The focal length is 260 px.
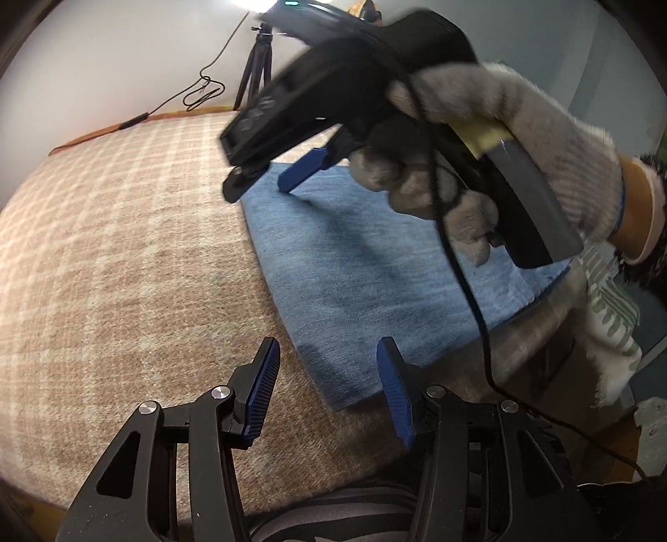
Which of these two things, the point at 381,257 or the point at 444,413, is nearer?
the point at 444,413

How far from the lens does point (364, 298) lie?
181 mm

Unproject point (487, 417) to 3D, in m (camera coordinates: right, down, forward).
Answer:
(0.050, 0.045, 0.062)

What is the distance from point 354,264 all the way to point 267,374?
0.123 metres

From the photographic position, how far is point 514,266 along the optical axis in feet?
0.859

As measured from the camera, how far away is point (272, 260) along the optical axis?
187mm

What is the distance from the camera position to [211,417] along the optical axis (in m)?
0.062

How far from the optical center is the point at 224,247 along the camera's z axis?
0.199 m

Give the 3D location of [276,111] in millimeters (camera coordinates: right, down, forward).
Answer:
(-19, -59, 76)

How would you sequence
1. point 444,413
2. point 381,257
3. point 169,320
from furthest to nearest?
point 381,257 > point 169,320 > point 444,413

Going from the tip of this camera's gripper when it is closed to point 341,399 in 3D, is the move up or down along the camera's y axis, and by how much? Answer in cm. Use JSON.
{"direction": "down", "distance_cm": 3.6}

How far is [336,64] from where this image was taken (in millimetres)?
64

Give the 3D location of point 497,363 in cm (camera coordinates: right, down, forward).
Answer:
(14.9, 7.7, 18.5)

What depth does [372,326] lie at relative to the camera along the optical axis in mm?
168

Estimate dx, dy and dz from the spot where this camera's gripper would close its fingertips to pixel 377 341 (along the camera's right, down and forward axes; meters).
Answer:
(0.031, 0.007, 0.031)

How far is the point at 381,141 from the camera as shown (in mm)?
107

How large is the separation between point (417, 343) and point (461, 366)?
0.169ft

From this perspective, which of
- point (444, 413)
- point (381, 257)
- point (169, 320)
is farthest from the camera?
point (381, 257)

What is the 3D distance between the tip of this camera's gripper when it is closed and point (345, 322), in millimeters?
37

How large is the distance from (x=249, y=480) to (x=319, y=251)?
0.546 feet

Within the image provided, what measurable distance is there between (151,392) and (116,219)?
0.606ft

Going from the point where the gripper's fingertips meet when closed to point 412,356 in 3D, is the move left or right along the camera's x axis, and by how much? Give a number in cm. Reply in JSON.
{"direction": "right", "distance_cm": 5.6}

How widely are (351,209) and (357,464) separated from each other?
215 millimetres

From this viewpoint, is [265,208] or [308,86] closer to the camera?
[308,86]

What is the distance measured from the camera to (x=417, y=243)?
0.240 metres

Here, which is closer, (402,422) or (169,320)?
(402,422)

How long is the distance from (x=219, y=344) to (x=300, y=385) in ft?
0.187
